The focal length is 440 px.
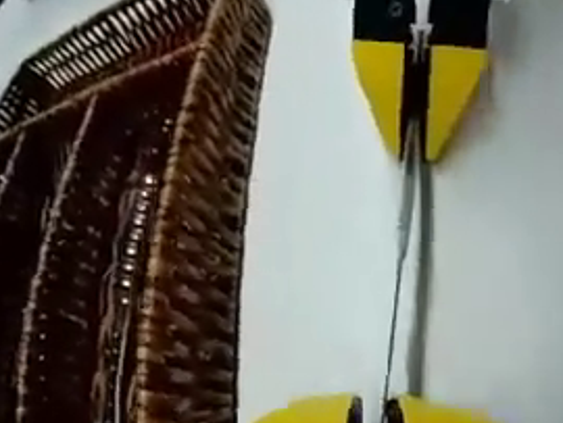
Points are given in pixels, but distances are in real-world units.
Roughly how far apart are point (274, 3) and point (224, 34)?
95 millimetres

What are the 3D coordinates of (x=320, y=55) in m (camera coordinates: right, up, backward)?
(0.020, 0.089, -0.239)

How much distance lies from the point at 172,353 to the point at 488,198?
13.2 centimetres

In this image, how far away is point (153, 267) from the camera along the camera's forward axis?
0.487ft

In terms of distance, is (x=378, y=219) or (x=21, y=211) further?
(x=21, y=211)

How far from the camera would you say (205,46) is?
7.83 inches

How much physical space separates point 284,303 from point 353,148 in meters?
0.076

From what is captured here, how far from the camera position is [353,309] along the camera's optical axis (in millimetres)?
165

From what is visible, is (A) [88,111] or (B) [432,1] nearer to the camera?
(B) [432,1]

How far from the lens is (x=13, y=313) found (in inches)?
9.68

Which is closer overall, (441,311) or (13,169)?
(441,311)

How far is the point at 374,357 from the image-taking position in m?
0.153

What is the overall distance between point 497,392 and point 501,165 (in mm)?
91

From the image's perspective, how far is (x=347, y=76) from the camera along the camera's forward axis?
0.222 meters

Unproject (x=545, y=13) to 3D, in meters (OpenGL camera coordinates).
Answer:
(0.135, 0.105, -0.185)

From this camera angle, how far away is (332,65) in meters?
0.230

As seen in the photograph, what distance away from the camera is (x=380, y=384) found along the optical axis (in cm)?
14.8

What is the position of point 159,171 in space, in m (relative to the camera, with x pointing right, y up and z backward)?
(-0.071, 0.021, -0.246)

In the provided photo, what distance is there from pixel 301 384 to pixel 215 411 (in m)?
0.035

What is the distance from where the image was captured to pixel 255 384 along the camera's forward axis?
16.9 cm

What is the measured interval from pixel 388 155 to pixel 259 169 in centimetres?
6.5

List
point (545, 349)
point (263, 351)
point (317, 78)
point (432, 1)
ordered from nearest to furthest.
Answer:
point (545, 349), point (432, 1), point (263, 351), point (317, 78)

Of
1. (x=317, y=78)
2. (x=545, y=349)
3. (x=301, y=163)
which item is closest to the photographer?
(x=545, y=349)
